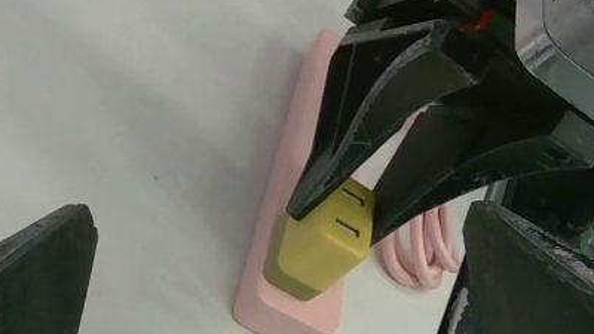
- If a scanner read this picture from top to bottom, which of the pink power strip or the yellow plug would get scanned first?
- The yellow plug
- Which is safer from a crop that removes the top part of the photo, the yellow plug or the pink power strip?
- The pink power strip
